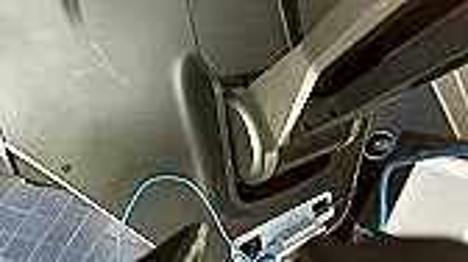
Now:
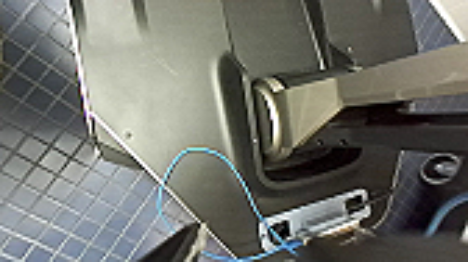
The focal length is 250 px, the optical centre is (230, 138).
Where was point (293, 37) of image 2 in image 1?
[264, 29]
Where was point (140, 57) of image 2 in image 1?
[73, 60]
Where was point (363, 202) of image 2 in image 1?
[327, 204]
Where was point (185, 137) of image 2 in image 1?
[143, 162]
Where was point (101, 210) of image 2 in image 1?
[37, 225]
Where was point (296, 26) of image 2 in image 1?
[267, 15]
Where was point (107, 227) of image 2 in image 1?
[46, 242]
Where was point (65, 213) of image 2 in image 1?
out of view
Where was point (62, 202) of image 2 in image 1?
out of view
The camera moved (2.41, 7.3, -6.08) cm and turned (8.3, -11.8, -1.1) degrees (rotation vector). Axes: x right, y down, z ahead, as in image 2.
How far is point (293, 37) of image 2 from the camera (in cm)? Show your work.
Same point in image 1: (264, 29)
Lens distortion: small
Corrected for the turn = (264, 29) rotated by (-8.3, 11.8, 1.1) degrees = (317, 67)
Parallax in y = 67 - 37 = 30 px
Pixels from centre = 67 - 138 = -71 px
Depth = (focal length * move down - pixels from centre * move ahead) / parallax = (250 * 7.3 - (-71) * (-6.08)) / 30 = (1825 - 431.68) / 30 = 1393.32 / 30 = 46.4 cm
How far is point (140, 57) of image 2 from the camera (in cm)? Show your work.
Same point in image 1: (73, 60)
Lens distortion: small
Corrected for the turn = (73, 60) rotated by (-8.3, 11.8, 1.1) degrees = (142, 102)
Parallax in y = 102 - 57 = 45 px
Pixels from centre = 102 - 138 = -36 px
Depth = (focal length * move down - pixels from centre * move ahead) / parallax = (250 * 7.3 - (-36) * (-6.08)) / 45 = (1825 - 218.88) / 45 = 1606.12 / 45 = 35.7 cm
